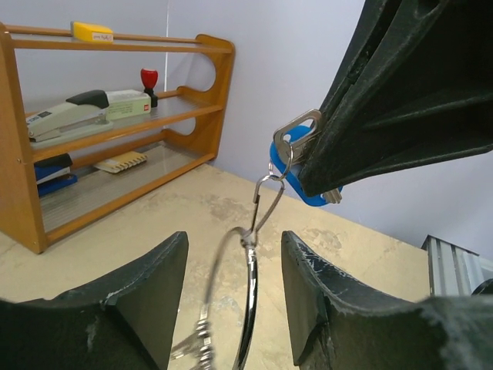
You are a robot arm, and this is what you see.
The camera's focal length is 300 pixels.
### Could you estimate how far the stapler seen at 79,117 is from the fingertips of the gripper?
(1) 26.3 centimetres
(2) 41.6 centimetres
2

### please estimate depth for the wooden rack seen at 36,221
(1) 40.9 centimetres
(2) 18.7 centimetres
1

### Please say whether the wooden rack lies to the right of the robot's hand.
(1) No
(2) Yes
1

